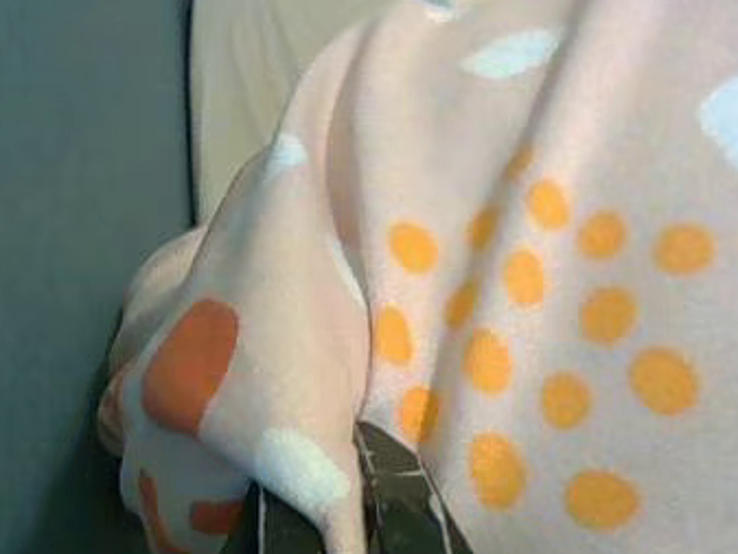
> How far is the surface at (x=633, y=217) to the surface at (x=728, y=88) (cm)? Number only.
2.2
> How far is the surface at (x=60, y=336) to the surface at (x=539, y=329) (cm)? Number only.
24.5
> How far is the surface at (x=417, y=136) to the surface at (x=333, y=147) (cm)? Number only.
1.2
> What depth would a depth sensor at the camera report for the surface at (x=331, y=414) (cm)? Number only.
8.9
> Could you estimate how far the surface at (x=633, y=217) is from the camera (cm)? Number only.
11.7
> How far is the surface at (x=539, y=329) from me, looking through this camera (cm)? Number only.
11.1
